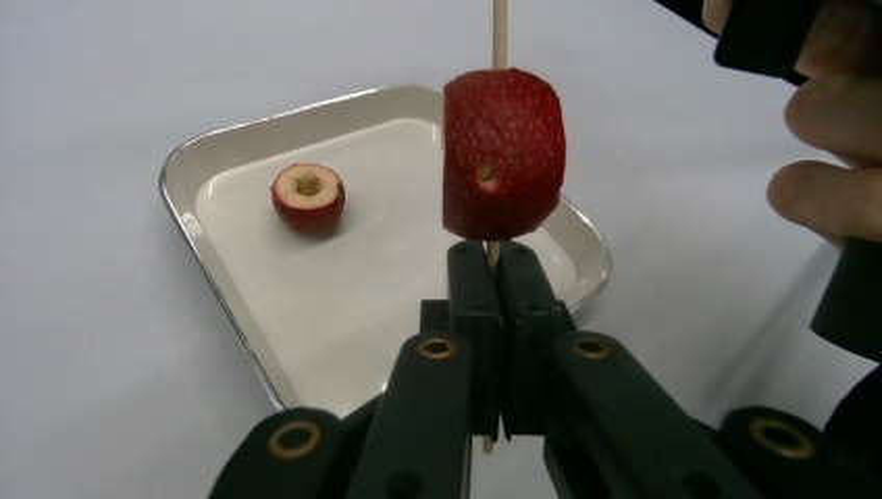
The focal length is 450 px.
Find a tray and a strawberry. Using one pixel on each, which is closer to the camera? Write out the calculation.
Tray: pixel (319, 296), depth: about 17.5 cm
Strawberry: pixel (504, 119), depth: about 8.0 cm
Comparison: 8.0 < 17.5
Closer: strawberry
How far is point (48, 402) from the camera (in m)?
0.138
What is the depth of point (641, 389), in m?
0.061
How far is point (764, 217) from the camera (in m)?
0.265
